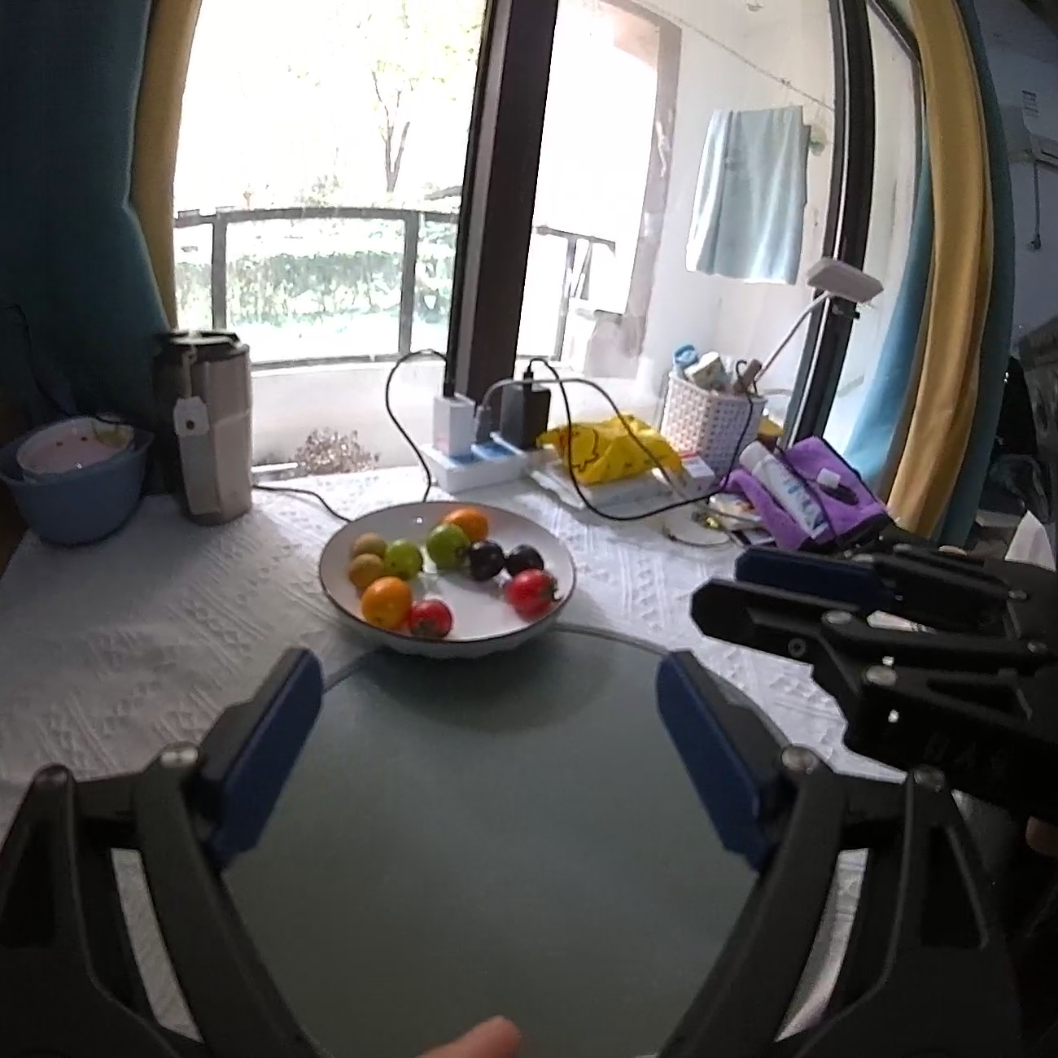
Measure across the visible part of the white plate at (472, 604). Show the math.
Real size ≈ 17.1 cm
Opposite edges: (320, 579), (574, 579)
Size in the image = 574 - 320 = 254 px
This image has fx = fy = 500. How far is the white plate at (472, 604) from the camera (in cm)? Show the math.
Depth = focal length · real size / size in the image = 500 · 17.1 / 254 = 33.7 cm
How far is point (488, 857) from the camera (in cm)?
18.8
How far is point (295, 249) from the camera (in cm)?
155.3
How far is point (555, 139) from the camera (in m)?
1.661
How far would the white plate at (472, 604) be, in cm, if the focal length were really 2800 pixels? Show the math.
Depth = focal length · real size / size in the image = 2800 · 17.1 / 254 = 188.5 cm
